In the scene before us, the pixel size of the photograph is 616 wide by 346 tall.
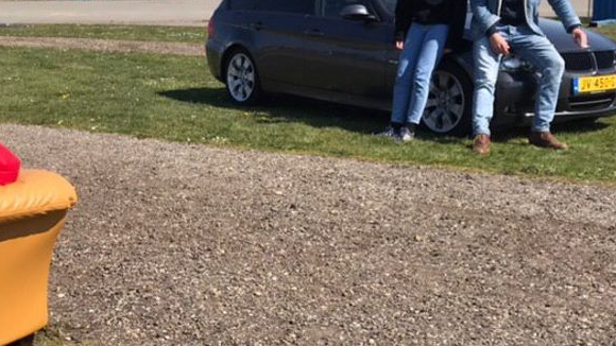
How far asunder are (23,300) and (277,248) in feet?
6.37

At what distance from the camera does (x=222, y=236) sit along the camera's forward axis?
5.82 meters

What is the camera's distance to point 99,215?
6287 mm

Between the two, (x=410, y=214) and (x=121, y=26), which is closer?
(x=410, y=214)

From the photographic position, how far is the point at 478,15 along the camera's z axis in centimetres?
848

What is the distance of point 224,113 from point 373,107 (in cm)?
188

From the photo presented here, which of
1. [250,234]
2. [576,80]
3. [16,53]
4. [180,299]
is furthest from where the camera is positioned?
[16,53]

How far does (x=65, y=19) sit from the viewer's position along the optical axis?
34126 millimetres

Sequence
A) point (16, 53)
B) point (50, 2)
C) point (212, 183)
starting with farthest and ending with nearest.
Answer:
1. point (50, 2)
2. point (16, 53)
3. point (212, 183)

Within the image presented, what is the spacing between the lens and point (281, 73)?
10.6 m

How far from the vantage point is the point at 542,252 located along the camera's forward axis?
18.1 feet

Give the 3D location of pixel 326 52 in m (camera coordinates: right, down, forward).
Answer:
(0.19, -1.25, 9.99)

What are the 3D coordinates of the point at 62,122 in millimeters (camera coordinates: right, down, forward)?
(-2623, -539, 10147)

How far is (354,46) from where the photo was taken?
9724mm

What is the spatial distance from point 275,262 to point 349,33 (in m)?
4.84

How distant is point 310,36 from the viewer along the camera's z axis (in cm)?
1016

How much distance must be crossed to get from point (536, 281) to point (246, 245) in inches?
65.6

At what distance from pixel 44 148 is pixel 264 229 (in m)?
3.50

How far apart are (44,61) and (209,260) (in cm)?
1275

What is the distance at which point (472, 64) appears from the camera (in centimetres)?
880

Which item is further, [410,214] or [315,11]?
[315,11]

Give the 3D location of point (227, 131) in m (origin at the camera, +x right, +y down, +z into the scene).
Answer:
(-0.80, -0.42, 9.51)

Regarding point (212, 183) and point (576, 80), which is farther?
point (576, 80)
